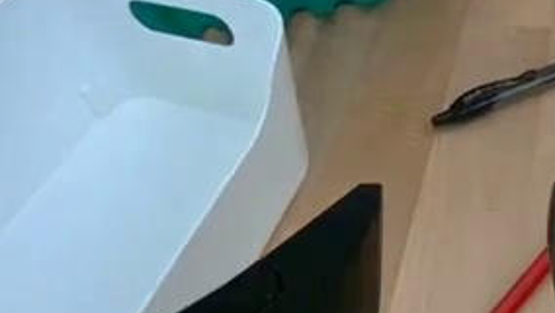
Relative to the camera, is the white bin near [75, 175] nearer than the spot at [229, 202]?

No

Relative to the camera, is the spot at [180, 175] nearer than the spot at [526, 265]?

No

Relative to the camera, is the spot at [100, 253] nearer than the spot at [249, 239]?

No

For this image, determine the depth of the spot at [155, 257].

29.4 centimetres

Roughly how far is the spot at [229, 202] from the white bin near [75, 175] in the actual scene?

12.5 centimetres

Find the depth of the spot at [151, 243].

29.8 centimetres

